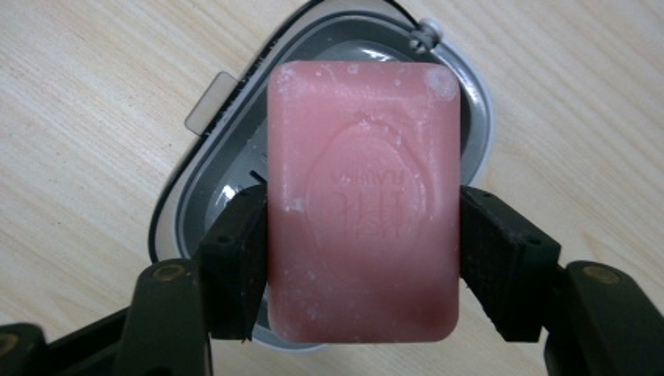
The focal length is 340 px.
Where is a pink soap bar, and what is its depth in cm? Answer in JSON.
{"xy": [362, 116], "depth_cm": 7.8}
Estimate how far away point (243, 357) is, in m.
0.181
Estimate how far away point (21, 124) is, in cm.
16.0
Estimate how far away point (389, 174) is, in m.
0.077
